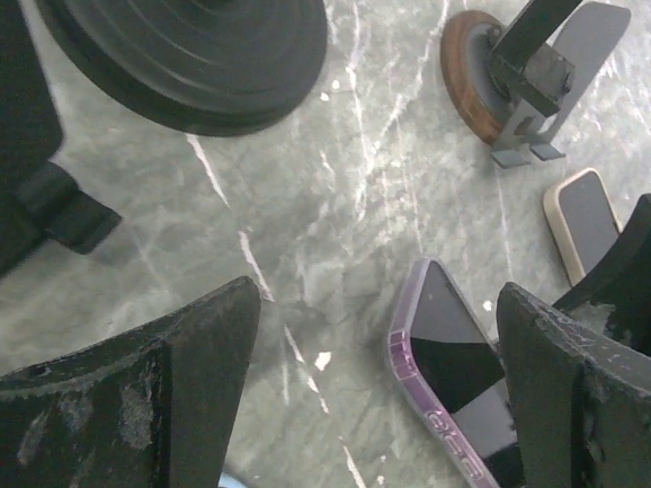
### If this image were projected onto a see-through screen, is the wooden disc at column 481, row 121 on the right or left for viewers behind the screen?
Left.

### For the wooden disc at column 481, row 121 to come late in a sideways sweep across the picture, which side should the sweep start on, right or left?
Left.

